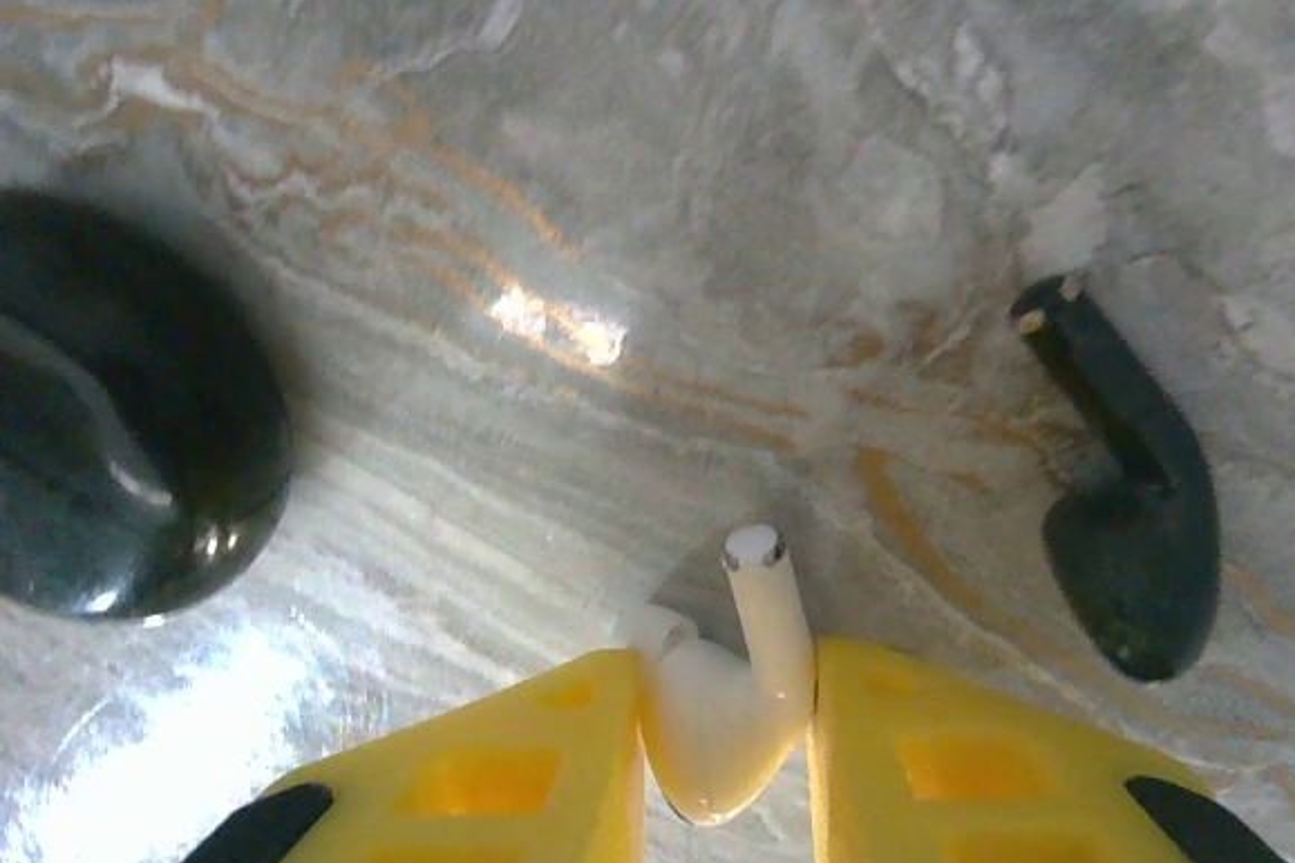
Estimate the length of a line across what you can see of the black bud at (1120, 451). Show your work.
Actual size ≈ 2.9 cm
Opposite edges: (1099, 307), (1154, 681)
Apparent size = √((1154 - 1099)² + (681 - 307)²) = 378 px
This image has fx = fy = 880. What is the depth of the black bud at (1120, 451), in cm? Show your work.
Depth = focal length × actual size / apparent size = 880 × 2.9 / 378 = 6.8 cm
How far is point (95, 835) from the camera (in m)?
0.16
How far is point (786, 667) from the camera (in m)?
0.09
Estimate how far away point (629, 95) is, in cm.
7.2
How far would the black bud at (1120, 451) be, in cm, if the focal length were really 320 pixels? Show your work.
Depth = focal length × actual size / apparent size = 320 × 2.9 / 378 = 2.5 cm
